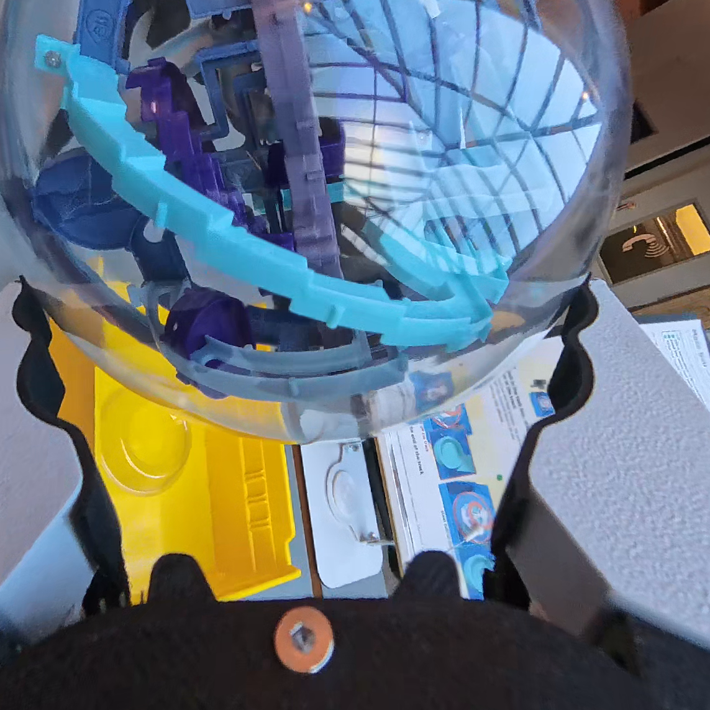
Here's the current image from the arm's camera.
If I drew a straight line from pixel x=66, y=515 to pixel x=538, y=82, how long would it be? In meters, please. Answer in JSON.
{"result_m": 0.108}
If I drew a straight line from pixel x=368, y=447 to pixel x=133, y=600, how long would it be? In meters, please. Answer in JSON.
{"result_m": 0.499}
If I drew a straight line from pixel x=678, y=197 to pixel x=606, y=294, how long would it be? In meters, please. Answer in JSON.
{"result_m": 5.084}
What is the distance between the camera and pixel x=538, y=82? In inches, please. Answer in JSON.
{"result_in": 3.7}
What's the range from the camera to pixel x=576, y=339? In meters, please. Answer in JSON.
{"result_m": 0.102}
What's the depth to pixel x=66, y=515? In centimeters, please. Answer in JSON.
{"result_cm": 6.7}
